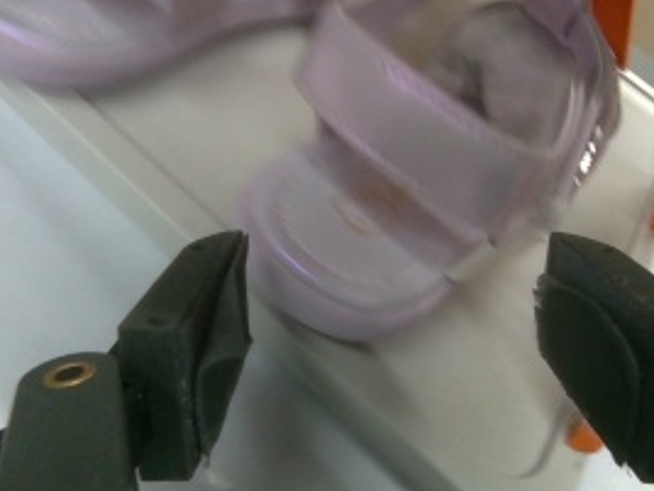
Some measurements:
depth reading for the spot at pixel (176, 401)	7 cm
proximity winner the spot at pixel (89, 125) vs the spot at pixel (240, 91)	the spot at pixel (89, 125)
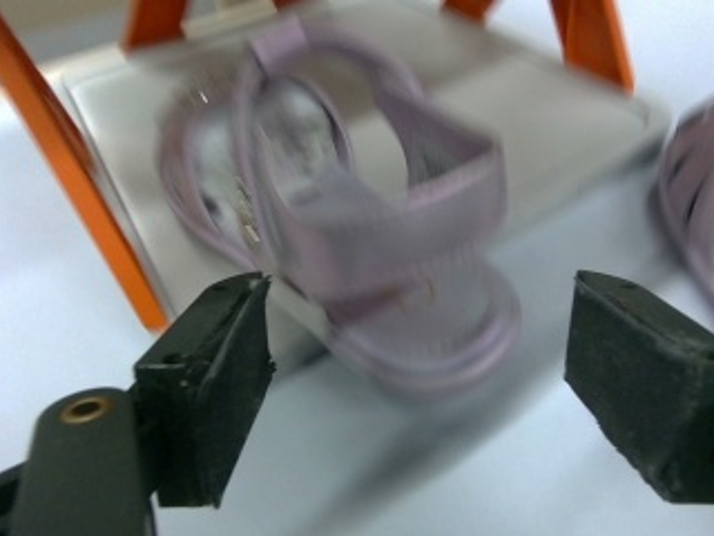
depth reading for the spot at pixel (179, 21)	32 cm
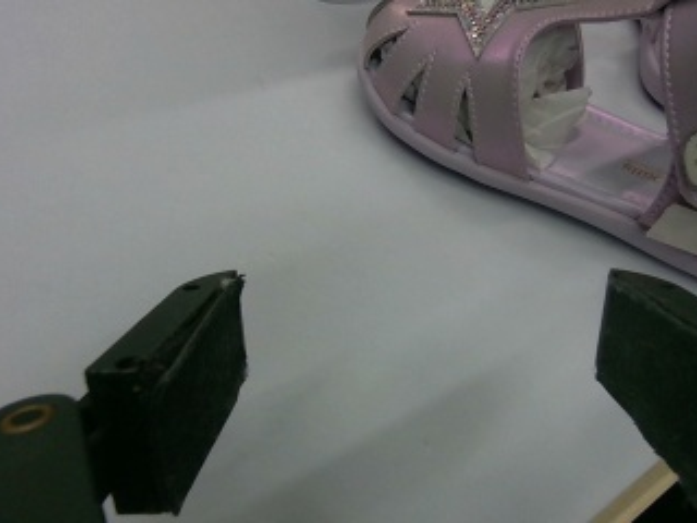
depth reading for the spot at pixel (371, 127)	18 cm
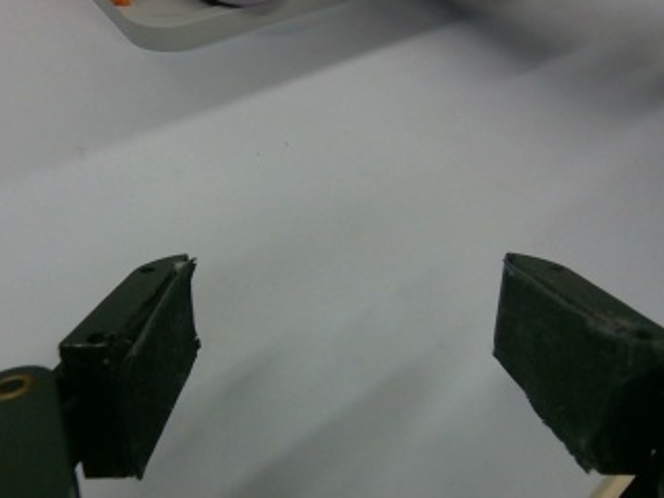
depth reading for the spot at pixel (65, 279)	13 cm
